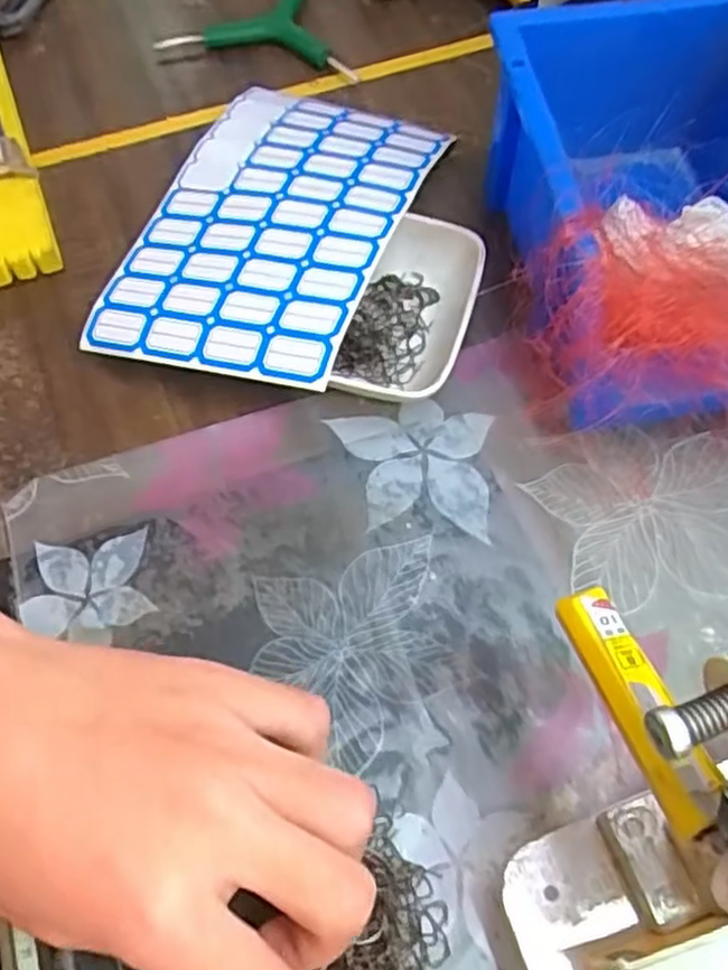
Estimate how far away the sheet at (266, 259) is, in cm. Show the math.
Edges: (81, 348), (453, 139)
Actual span ≈ 20.3 cm
Span in the image = √((453 - 81)² + (348 - 139)²) = 427 px
Focal length ≈ 760 px
Depth = focal length · actual span / span in the image = 760 · 20.3 / 427 = 36.1 cm
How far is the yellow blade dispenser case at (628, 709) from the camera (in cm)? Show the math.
Edges: (581, 590), (712, 832)
Actual span ≈ 6.8 cm
Span in the image = √((712 - 581)² + (832 - 590)²) = 275 px
Depth = focal length · actual span / span in the image = 760 · 6.8 / 275 = 18.8 cm
